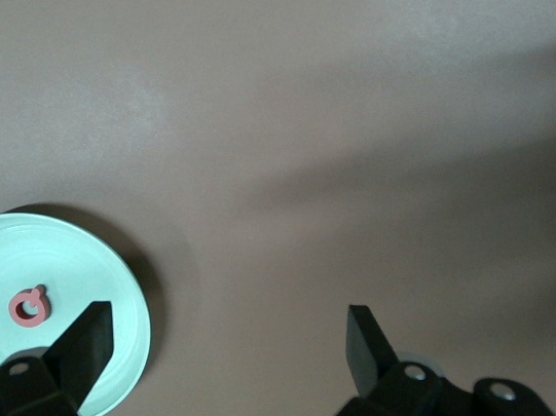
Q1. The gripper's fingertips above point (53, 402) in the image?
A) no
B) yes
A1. B)

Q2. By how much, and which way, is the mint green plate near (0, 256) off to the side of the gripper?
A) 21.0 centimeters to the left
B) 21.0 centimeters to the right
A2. A)

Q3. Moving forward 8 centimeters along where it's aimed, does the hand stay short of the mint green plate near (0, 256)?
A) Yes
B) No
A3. A)

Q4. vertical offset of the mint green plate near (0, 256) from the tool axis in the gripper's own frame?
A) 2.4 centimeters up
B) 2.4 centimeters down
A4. B)

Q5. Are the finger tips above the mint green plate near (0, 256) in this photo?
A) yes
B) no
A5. B)

